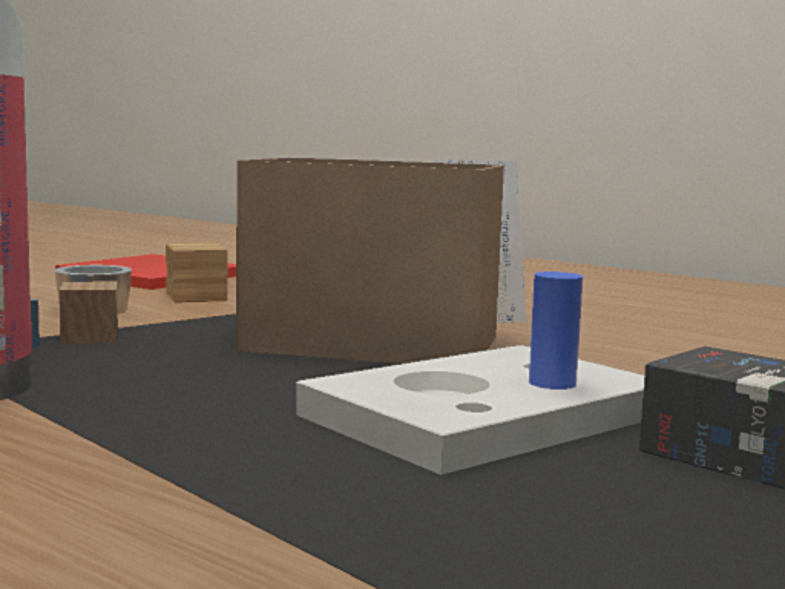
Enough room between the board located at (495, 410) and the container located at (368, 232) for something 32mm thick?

no

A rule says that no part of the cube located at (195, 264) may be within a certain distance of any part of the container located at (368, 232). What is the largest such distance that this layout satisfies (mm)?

about 78mm

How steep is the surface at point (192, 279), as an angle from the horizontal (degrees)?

about 90°

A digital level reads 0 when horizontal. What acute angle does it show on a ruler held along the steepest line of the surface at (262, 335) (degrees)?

about 90°

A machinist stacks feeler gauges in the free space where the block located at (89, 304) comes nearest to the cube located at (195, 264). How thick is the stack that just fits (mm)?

about 100mm

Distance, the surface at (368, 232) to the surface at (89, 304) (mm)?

about 152mm

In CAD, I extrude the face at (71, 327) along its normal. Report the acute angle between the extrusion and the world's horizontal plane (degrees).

about 0°

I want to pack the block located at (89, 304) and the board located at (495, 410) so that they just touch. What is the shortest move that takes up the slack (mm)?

about 164mm

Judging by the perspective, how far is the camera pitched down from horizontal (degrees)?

about 9°

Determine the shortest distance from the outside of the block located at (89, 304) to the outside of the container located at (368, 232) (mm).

about 63mm

